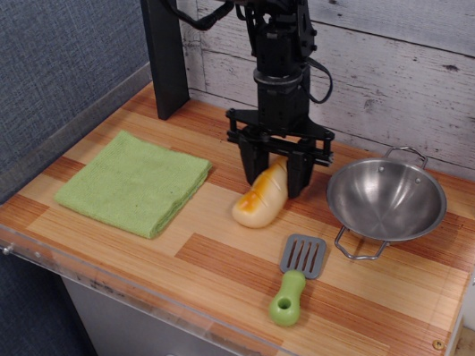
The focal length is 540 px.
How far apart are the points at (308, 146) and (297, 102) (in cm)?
3.8
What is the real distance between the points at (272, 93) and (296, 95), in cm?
2.3
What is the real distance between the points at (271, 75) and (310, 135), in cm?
5.8
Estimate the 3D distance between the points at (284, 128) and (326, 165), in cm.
4.7
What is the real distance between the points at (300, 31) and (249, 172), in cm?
14.0
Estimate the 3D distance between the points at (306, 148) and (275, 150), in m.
0.033
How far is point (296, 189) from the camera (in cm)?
48.0
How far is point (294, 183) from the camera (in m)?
0.477
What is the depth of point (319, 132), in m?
0.453
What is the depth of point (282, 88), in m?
0.434
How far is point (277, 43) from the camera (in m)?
0.415
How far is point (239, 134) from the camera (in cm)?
48.1
